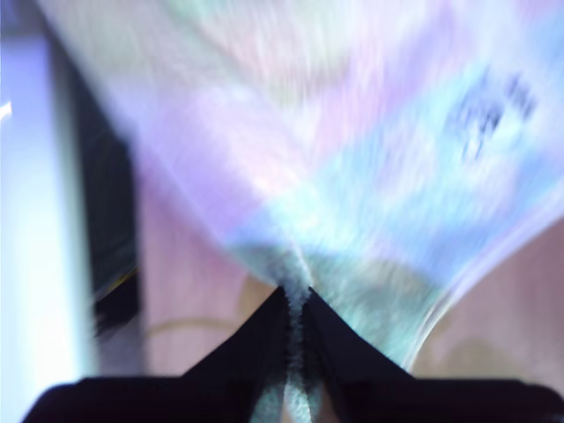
Input: The tea towel located at 352,203 is how far from the camera? (in metres) Number only.
Output: 0.166
Input: Camera distance of the surface at 147,342? (in metres) Number only.
Output: 0.180
Input: Could you estimate how far the surface at 217,355 is from the camera? (in metres) Number only.
Output: 0.086
Input: Distance of the surface at 196,232 from the lens? (in metres) Number only.
Output: 0.173
Input: From where the camera stands, is the surface at 196,60 or the surface at 546,265 closer?
Output: surface at 196,60
Input: The surface at 317,106 is less than 0.4 m from camera, true? Answer yes or no.
Output: yes
Input: What's the range from the camera to the surface at 129,115? (in metres) Number only.
Output: 0.165
